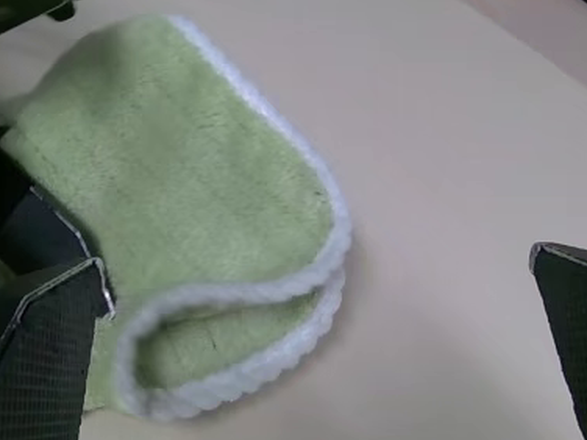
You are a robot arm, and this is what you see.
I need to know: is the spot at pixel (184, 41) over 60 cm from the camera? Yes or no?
no

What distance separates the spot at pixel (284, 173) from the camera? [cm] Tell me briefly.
From the viewpoint of this photo, the spot at pixel (284, 173) is 23.5 cm away.

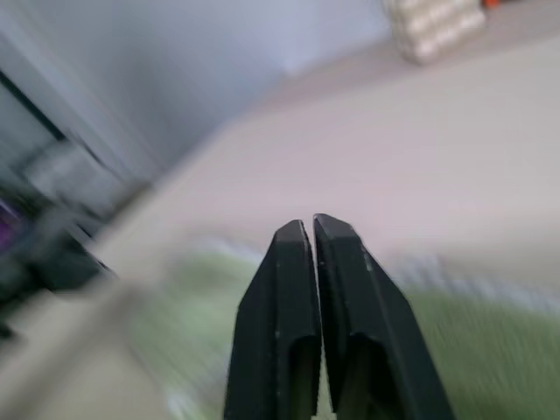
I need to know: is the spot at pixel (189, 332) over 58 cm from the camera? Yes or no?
no

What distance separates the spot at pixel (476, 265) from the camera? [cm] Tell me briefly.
From the viewpoint of this photo, the spot at pixel (476, 265) is 16.8 cm away.

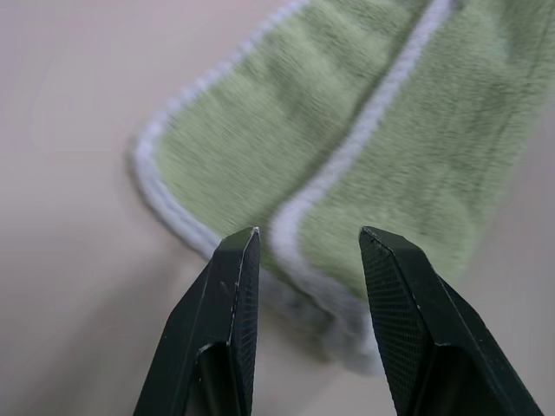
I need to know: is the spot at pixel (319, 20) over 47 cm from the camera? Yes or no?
no

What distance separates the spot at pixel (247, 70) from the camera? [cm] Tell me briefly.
From the viewpoint of this photo, the spot at pixel (247, 70) is 17.6 cm away.

